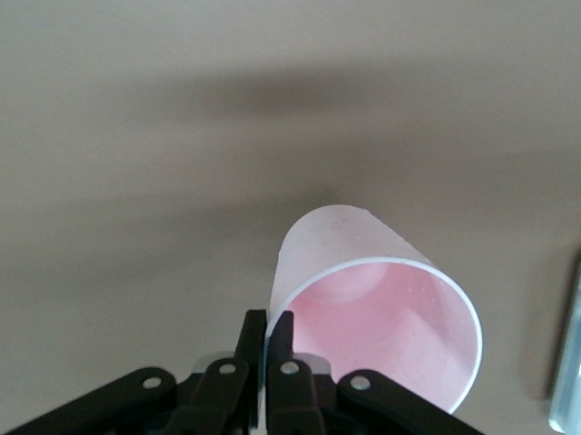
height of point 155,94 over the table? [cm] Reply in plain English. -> Measured up from the table, point 155,94 is at 0.0 centimeters.
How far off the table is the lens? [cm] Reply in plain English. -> The camera is 28.3 centimeters above the table.
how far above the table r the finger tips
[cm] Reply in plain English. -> The fingertips are 15.2 centimeters off the table.
